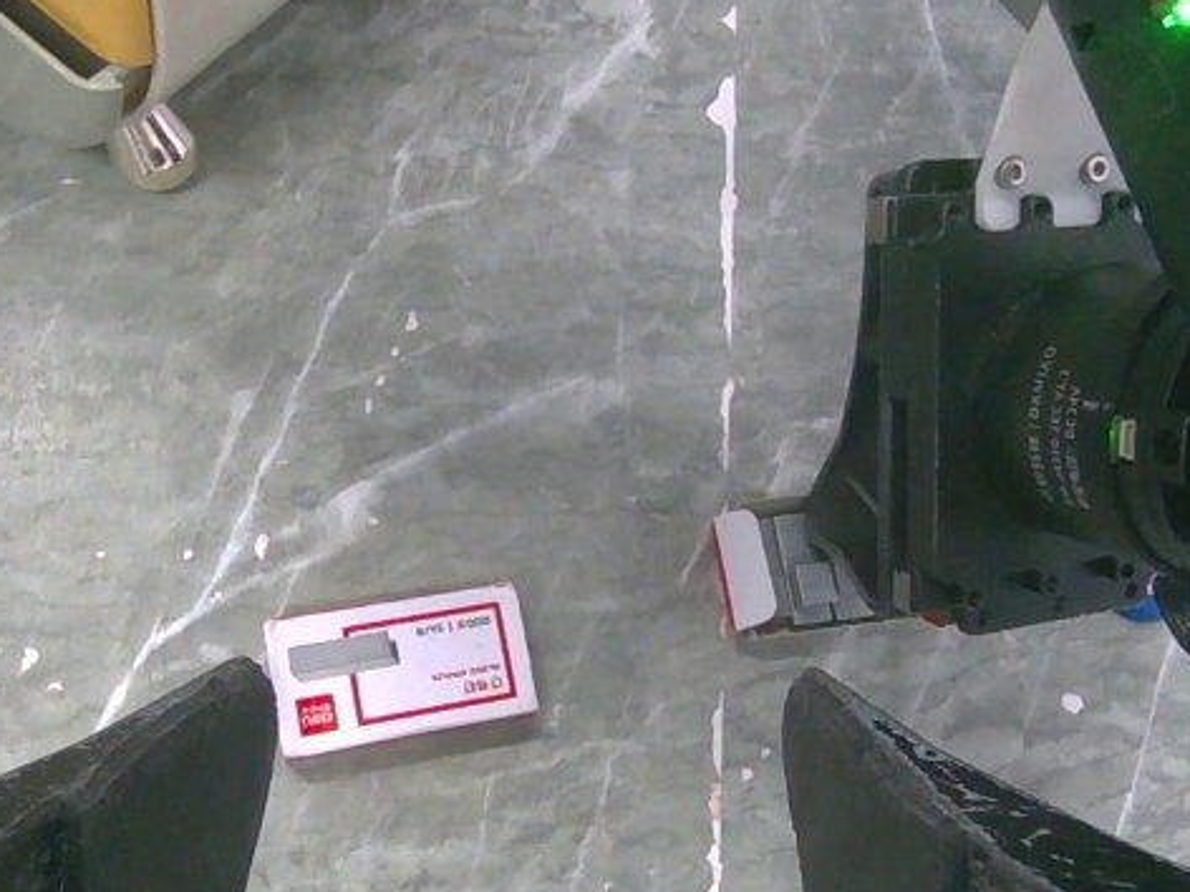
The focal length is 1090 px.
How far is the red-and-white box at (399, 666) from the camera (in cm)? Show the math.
Real size ~ 3.7 cm
Edges: (388, 601), (411, 737)
Apparent size = sqrt((411 - 388)**2 + (737 - 601)**2) = 138 px
Depth = focal length * real size / apparent size = 1090 * 3.7 / 138 = 29.2 cm
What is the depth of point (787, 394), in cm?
35.1
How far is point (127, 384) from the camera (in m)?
0.31
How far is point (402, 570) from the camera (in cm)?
31.4
